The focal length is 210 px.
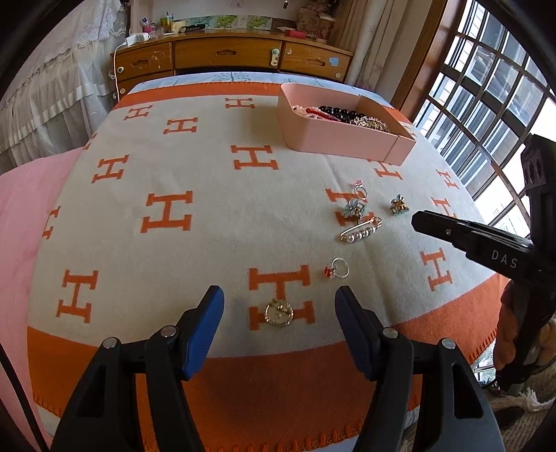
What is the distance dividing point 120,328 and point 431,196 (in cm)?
38.2

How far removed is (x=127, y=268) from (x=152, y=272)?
0.02 meters

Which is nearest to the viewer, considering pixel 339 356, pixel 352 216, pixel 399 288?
pixel 339 356

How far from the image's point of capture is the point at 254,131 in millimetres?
248

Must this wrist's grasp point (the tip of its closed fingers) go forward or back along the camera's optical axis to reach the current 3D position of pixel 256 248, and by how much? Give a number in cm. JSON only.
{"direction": "forward", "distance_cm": 3.3}

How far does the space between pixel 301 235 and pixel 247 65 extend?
38.77 inches

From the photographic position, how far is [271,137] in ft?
0.81

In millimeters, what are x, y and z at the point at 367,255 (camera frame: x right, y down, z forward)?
(80, 17, 176)

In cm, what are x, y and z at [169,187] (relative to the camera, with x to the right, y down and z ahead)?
(-10.3, -4.6, 18.2)

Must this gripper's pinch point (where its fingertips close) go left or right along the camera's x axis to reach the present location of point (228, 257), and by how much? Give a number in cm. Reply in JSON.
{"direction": "left", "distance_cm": 3.6}

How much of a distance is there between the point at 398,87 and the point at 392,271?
0.96 m

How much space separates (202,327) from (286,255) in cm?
9.4

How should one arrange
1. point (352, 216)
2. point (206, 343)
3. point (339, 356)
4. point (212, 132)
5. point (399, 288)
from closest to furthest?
point (206, 343)
point (339, 356)
point (399, 288)
point (352, 216)
point (212, 132)

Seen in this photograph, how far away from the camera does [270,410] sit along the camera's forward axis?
0.339ft

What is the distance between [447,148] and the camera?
590 millimetres

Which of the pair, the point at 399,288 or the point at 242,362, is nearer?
the point at 242,362

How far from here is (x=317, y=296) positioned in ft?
0.49

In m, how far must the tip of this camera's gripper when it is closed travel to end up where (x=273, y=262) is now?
0.03

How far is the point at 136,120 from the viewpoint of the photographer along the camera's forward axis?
241 mm

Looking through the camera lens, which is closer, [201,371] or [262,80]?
[201,371]

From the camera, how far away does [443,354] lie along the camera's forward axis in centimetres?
5.5

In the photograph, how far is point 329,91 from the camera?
10.95 inches

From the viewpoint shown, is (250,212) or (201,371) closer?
(201,371)

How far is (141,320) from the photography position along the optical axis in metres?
0.12

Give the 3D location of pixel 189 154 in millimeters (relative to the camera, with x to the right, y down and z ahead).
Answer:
(-96, -90, 210)

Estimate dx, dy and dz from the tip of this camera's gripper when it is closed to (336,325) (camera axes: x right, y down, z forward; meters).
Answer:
(0.043, 0.030, 0.010)

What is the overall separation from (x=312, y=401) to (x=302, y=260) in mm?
106
